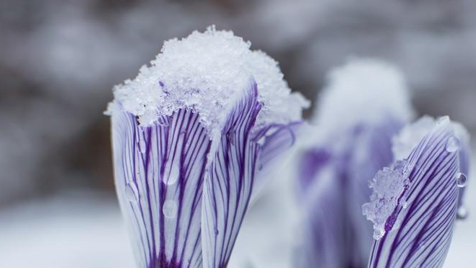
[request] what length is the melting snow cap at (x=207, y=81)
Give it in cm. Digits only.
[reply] 3.3
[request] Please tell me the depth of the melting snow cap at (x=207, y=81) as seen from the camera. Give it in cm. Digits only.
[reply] 17.4
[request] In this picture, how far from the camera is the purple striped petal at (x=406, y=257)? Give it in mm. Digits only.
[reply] 177
